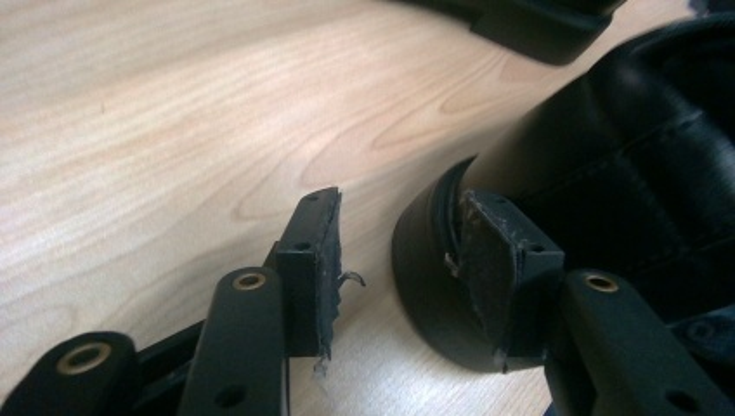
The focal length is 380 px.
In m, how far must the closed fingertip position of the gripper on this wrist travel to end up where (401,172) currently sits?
0.061

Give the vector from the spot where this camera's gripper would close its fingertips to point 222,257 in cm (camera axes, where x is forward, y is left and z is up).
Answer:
(1.4, 5.9, -0.9)

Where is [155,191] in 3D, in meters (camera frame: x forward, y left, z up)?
(0.129, 0.073, 0.006)

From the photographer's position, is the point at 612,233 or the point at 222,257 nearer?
the point at 612,233

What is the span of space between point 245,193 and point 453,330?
9.0cm

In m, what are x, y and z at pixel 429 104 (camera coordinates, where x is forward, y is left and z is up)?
(0.195, -0.032, 0.054)

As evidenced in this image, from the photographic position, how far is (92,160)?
4.97 inches

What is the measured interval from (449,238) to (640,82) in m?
0.064

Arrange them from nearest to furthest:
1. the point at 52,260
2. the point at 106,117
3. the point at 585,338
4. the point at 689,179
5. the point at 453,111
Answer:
the point at 585,338 < the point at 689,179 < the point at 52,260 < the point at 106,117 < the point at 453,111

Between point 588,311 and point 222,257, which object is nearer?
point 588,311

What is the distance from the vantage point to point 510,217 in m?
0.086

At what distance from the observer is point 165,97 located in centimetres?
14.5

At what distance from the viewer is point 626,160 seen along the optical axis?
0.092 m

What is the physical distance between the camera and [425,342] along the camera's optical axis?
0.457 feet

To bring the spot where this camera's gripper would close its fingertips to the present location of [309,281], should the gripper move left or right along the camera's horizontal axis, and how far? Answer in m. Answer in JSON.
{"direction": "left", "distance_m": 0.021}

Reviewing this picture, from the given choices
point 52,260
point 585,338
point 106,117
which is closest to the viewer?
point 585,338

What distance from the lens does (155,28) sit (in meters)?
0.157

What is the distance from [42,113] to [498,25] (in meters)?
0.230

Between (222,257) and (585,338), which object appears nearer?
(585,338)

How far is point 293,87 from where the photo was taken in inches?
6.65

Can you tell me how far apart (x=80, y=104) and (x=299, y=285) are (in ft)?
0.389

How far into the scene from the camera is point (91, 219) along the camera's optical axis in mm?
119

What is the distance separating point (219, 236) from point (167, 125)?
0.160 ft

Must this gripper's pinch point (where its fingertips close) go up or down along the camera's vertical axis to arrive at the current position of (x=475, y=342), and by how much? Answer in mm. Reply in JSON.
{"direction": "down", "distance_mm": 37}

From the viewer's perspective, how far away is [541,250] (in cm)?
7.4

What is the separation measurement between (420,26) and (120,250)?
19.2 cm

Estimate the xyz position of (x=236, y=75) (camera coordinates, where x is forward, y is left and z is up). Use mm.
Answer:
(161, 56, 57)
